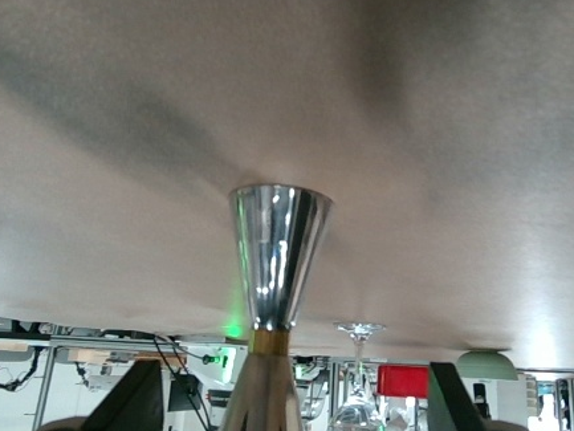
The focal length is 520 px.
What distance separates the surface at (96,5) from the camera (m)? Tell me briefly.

0.10 m, roughly.

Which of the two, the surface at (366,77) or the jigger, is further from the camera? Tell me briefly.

That would be the jigger.

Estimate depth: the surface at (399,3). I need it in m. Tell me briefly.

I'd estimate 0.09 m.

